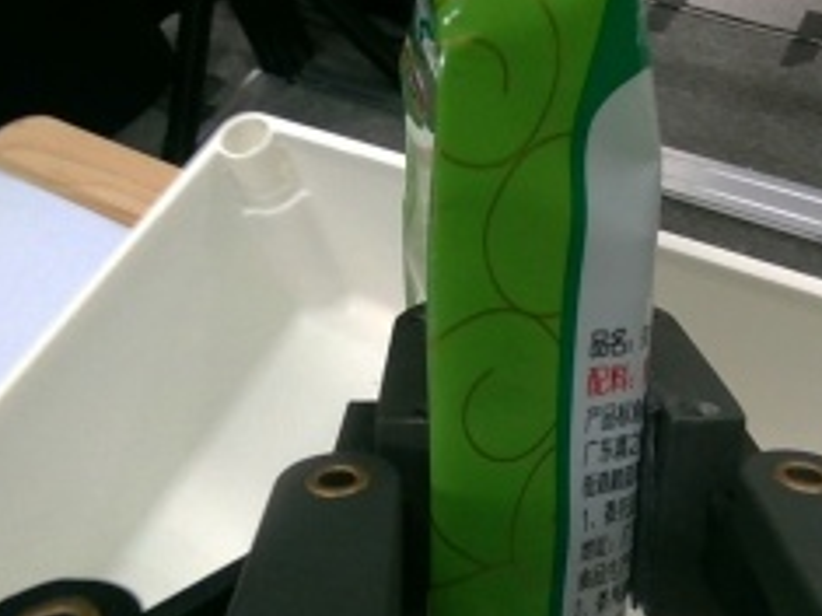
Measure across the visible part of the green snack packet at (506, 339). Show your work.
Real size ≈ 2.2 cm
Endpoints: (428, 339), (648, 339)
Size in pixels = 648 - 428 = 220 px
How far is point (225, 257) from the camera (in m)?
0.251
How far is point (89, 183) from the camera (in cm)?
38.8
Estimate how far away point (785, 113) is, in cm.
124.5
